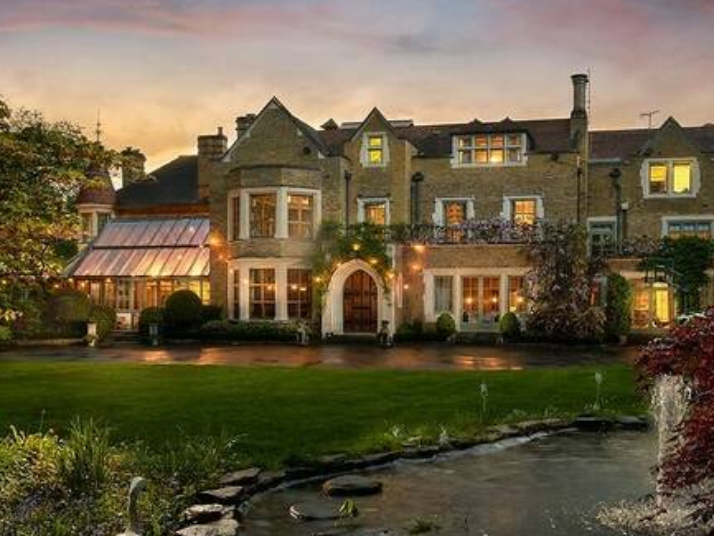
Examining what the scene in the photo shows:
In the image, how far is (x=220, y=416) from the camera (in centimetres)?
1427

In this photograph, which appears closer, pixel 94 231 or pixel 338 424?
pixel 338 424

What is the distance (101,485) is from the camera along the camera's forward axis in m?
8.82

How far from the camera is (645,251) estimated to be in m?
34.6

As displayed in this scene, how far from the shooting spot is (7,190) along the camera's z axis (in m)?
8.21

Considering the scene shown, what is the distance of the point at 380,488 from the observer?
9928mm

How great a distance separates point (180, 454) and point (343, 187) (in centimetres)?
2789

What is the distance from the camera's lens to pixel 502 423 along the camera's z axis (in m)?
13.7

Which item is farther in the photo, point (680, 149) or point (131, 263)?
point (131, 263)

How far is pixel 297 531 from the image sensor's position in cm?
836

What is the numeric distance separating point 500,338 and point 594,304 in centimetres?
409

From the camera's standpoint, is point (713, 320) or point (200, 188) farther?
point (200, 188)

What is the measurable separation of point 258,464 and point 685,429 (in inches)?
234

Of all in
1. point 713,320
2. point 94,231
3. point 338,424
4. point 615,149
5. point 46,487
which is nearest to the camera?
point 713,320

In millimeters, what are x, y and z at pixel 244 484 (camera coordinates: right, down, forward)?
(-1267, 2456, 9728)

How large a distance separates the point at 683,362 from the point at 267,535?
4.27 metres

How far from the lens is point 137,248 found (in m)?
43.6

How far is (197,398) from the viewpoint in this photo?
54.1 ft

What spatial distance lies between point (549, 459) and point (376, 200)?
27.0 metres

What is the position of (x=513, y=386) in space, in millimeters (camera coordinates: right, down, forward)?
(3396, 2572, 18143)

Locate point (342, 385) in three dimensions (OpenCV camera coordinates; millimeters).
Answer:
(-313, 2552, 18524)

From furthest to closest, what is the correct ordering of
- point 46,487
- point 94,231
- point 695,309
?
point 94,231 > point 695,309 > point 46,487

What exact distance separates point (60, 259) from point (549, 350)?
22.1 m
